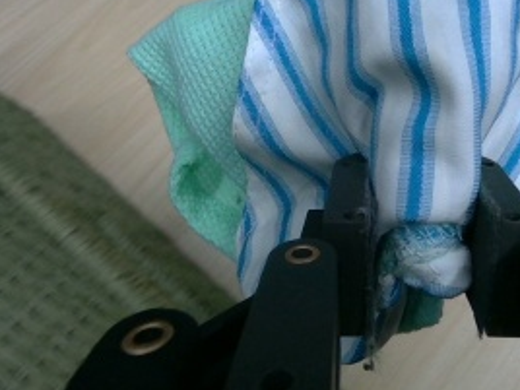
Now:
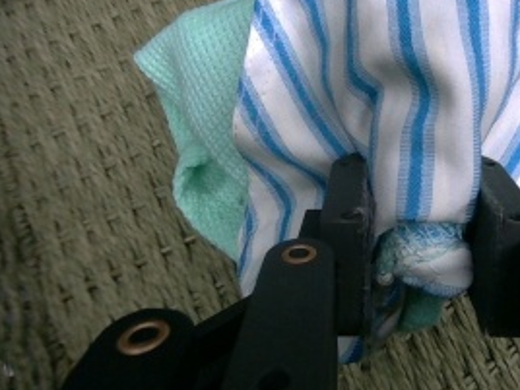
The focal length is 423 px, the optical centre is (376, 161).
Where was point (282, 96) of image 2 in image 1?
moved
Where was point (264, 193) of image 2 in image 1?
moved
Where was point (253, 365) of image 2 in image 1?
on the gripper
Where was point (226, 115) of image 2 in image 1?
moved
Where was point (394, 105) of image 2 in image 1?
moved
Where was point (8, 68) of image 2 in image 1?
out of view
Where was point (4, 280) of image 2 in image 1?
out of view
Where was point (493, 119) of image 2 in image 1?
moved
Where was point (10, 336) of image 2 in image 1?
out of view
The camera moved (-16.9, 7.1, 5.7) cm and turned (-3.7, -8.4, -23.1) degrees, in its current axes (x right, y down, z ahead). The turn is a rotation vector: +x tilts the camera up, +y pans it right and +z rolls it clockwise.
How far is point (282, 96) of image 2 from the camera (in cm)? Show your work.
Match in image 1: it moved, so can't triangulate
Depth ≈ 9.8 cm
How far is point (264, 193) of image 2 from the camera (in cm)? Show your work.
Match in image 1: it moved, so can't triangulate
Depth ≈ 11.4 cm
